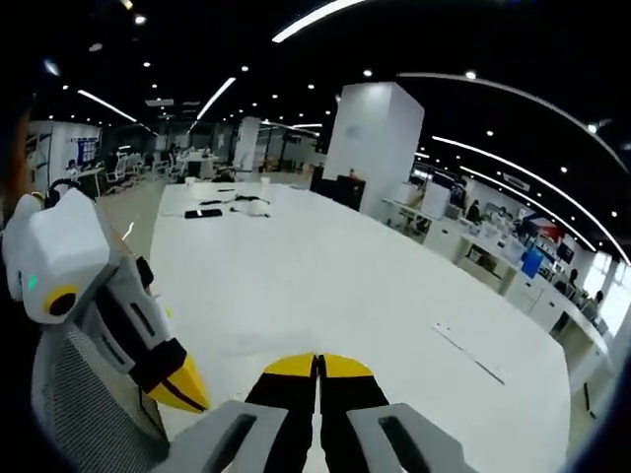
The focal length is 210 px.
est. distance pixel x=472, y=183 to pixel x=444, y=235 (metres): 4.187
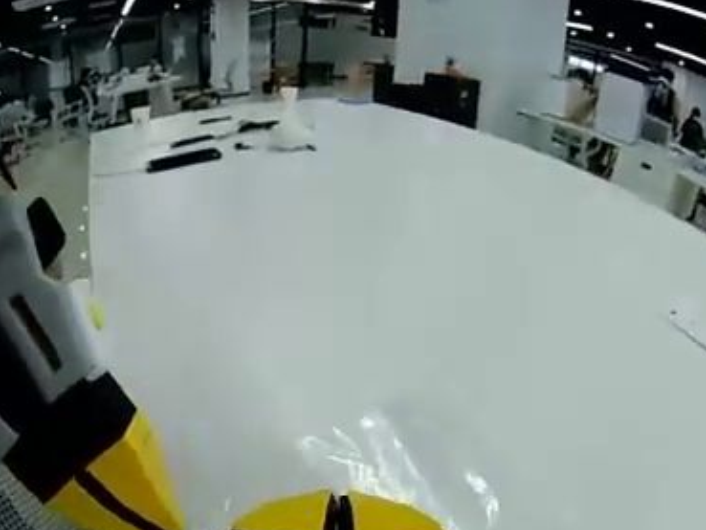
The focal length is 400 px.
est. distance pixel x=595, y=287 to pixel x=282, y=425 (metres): 0.426
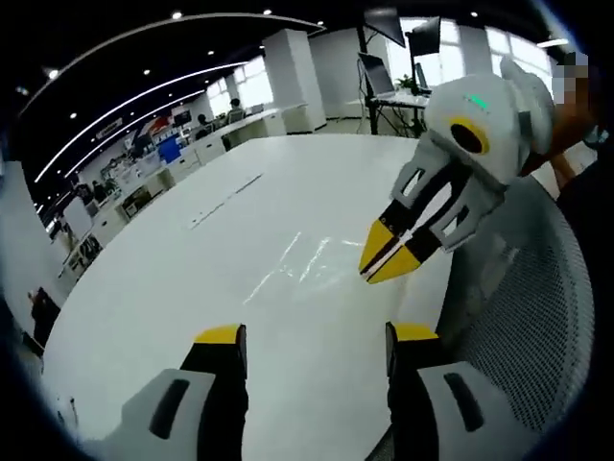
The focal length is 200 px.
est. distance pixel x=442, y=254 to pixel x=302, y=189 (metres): 0.359
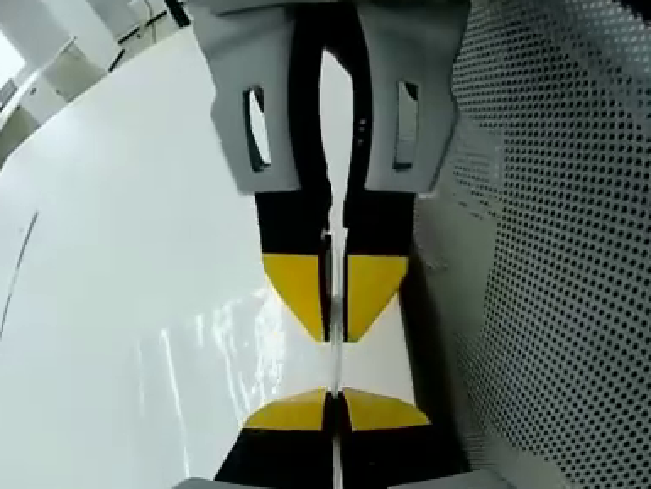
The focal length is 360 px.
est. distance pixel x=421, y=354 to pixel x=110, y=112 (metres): 0.667
